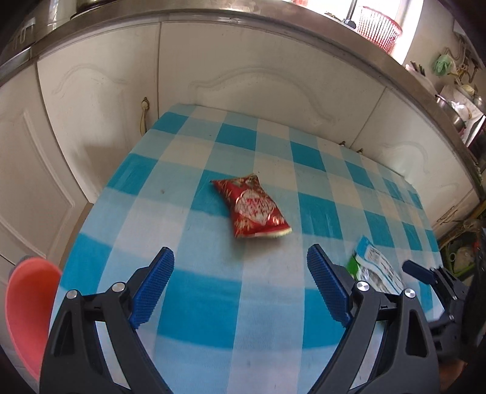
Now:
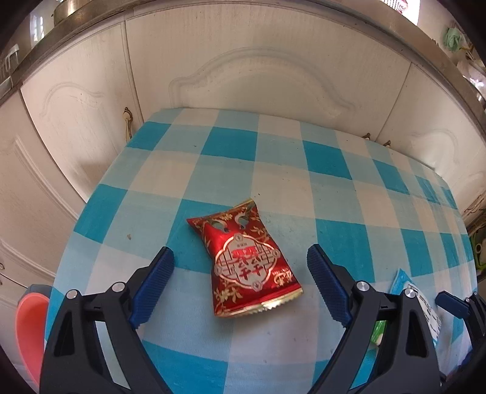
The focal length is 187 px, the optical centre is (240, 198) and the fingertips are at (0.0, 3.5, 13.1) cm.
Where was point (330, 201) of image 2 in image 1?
[308, 182]
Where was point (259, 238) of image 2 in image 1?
[261, 195]
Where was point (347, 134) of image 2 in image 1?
[326, 140]
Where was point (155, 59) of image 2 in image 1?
[181, 61]
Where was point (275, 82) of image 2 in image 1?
[274, 95]
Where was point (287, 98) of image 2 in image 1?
[281, 107]
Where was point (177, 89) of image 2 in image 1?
[195, 89]
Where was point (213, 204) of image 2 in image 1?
[228, 175]
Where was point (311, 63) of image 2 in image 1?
[303, 83]
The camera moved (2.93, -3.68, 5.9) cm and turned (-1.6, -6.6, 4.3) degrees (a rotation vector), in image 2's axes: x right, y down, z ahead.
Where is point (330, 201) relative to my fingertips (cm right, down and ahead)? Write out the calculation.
In image 1: (308, 182)
Lens distortion: small
Without the rotation = (308, 182) rotated by (1.6, 6.6, -4.3) degrees = (332, 170)
Parallax in y = 170 - 201 = -31 px
Pixels from centre = 170 - 198 = -28 px
Depth = (focal length * move down - pixels from centre * move ahead) / parallax = (187 * (-3.68) - (-28) * 5.9) / (-31) = (-688.16 - (-165.2)) / (-31) = -522.96 / (-31) = 16.9 cm
Right of the camera: about 8.9 cm
Down from the camera: about 0.3 cm
Offset = (right, down, depth) - fingertips = (8.9, 0.3, 16.9) - (0.0, 3.5, 13.1) = (8.9, -3.2, 3.8) cm
If I closed now, would that point be between the fingertips? no
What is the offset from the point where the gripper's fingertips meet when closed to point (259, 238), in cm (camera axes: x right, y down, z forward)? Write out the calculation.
In image 1: (261, 195)
Lens distortion: small
Without the rotation = (261, 195) rotated by (1.6, 6.6, -4.3) degrees = (283, 187)
Parallax in y = 187 - 238 = -51 px
Pixels from centre = 187 - 198 = -11 px
Depth = (focal length * move down - pixels from centre * move ahead) / parallax = (187 * (-3.68) - (-11) * 5.9) / (-51) = (-688.16 - (-64.9)) / (-51) = -623.26 / (-51) = 12.2 cm
Right of the camera = (x - centre x) * depth / focal length = (259 - 240) * 12.2 / 187 = 1.2 cm
Down from the camera = (y - centre y) * depth / focal length = (238 - 198) * 12.2 / 187 = 2.6 cm
Offset = (right, down, depth) - fingertips = (1.2, 2.6, 12.2) - (0.0, 3.5, 13.1) = (1.2, -0.9, -0.9) cm
If I closed now, would that point be between the fingertips? yes
